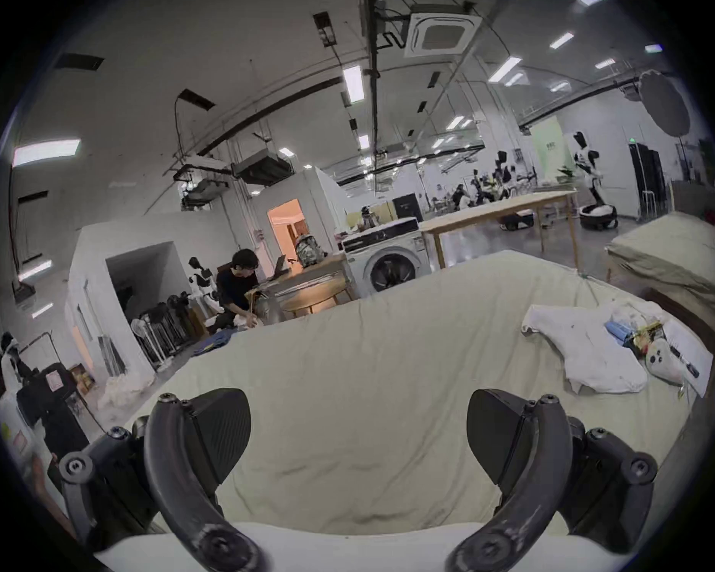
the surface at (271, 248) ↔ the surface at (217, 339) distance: 19.4 feet.
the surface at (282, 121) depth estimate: 18.3 feet.
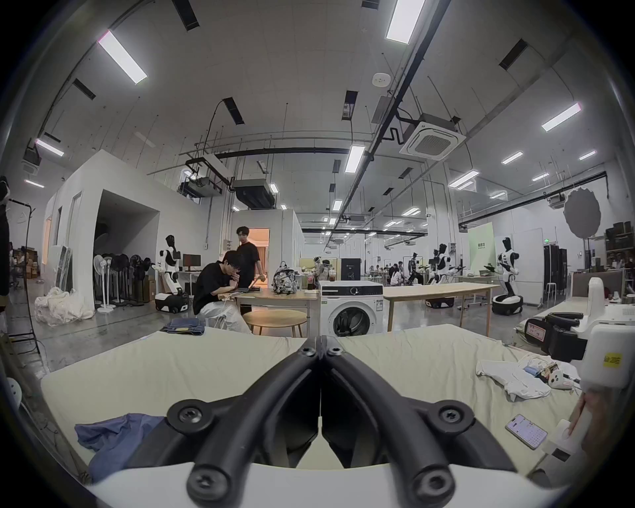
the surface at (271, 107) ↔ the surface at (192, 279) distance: 18.2 feet.
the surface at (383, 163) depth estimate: 22.9 feet.
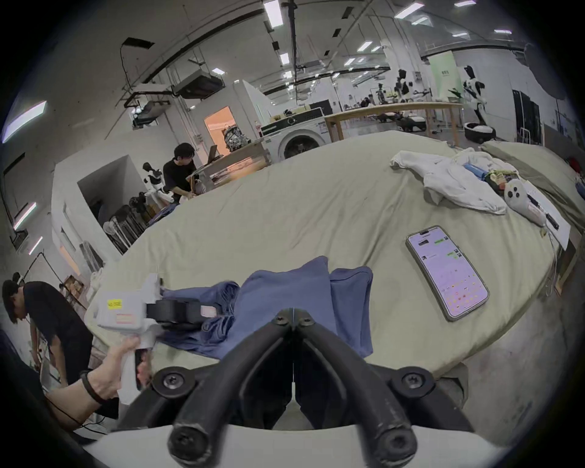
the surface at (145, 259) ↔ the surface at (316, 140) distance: 5.2 feet.
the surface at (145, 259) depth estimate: 1.9 feet.
